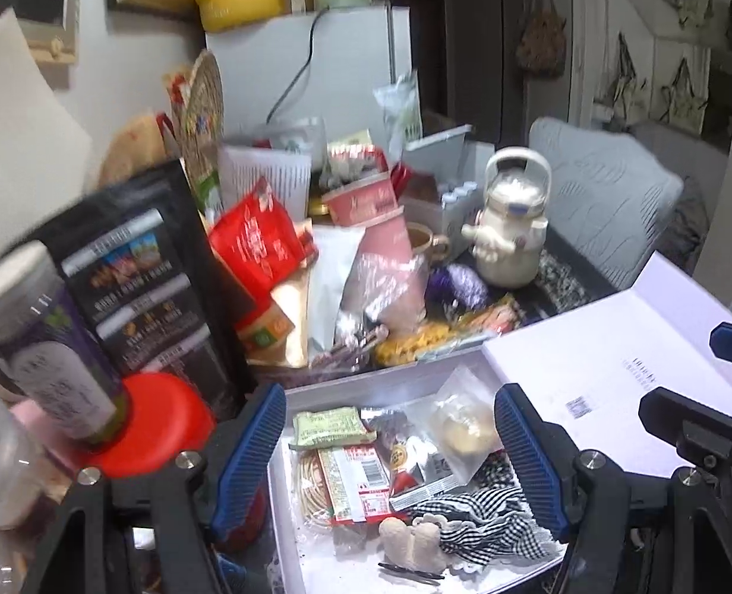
**Question:** For this image, is the camera closer to the checkered cloth at (477, 524) or not, when compared with pixel (134, 70)?
**Answer:** Yes.

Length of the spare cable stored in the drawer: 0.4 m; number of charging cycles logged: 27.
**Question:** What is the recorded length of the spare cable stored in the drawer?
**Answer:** 0.4 m

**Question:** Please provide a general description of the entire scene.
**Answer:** The photo shows a cluttered table crowded with food packets, containers and a pale kettle-like vessel with a handle. In the foreground, an open white box holds several small packets and a checkered cloth, with black and blue gripper fingers on either side. A chair with a light grey textured cover and some hanging bags appear in the background.

**Question:** Could you estimate how far the bagged bun at (462, 426) is from the camera in centimeters?
**Answer:** 26.7

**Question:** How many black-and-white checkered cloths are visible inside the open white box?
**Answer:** There is one checkered cloth in the box.

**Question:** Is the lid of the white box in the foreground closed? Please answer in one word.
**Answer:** No

